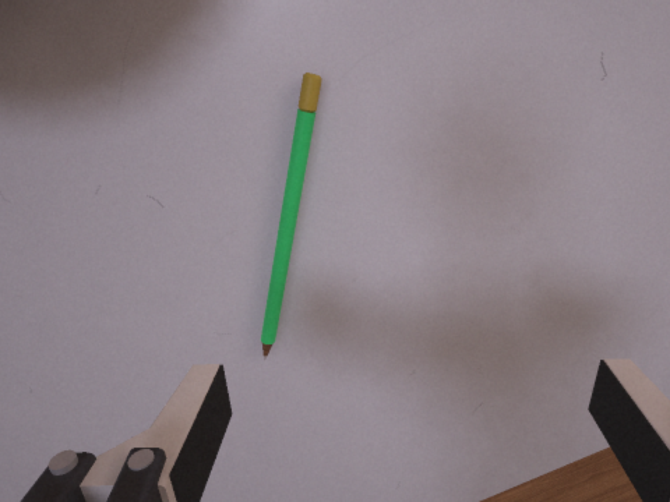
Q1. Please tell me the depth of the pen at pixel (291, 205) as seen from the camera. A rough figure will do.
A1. 192 mm.

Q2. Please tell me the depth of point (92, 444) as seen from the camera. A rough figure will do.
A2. 268 mm.

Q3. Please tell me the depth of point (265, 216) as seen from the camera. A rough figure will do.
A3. 203 mm.

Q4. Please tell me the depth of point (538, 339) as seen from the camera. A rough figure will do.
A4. 223 mm.

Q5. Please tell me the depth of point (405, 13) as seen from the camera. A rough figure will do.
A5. 165 mm.

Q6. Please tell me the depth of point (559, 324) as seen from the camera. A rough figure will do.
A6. 218 mm.

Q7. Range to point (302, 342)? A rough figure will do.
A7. 231 mm.

